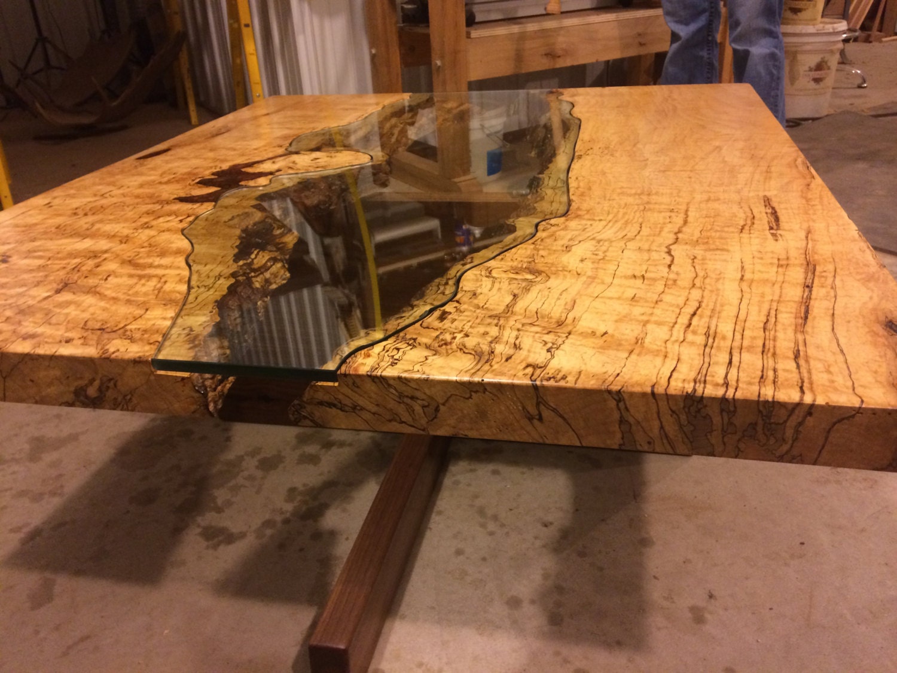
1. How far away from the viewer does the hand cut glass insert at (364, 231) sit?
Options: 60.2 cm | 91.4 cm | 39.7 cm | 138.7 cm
138.7 cm
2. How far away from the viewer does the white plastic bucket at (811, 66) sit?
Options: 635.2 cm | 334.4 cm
334.4 cm
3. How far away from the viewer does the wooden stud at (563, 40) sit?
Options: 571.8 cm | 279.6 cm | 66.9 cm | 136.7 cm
279.6 cm
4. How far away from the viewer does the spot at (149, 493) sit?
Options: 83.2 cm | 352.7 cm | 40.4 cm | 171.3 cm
171.3 cm
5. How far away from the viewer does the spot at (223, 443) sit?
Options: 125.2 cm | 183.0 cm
183.0 cm
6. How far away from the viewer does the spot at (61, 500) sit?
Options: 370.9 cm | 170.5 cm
170.5 cm
